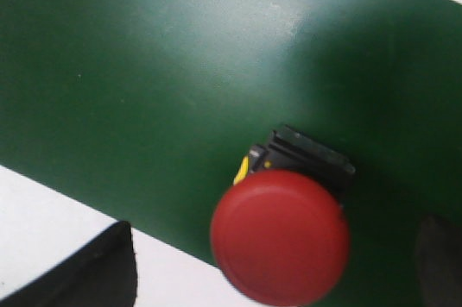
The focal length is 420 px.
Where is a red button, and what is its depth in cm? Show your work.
Position in the image: (281, 233)
Opposite edges: (218, 207), (343, 269)
Size in pixels = sqrt((343 - 218)^2 + (269 - 207)^2) = 140 px
Physical size ≈ 4.2 cm
Distance = focal length * physical size / size in pixels = 420 * 4.2 / 140 = 12.6 cm
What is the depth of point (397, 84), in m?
0.176
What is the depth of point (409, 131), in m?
0.179
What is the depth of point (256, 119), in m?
0.187
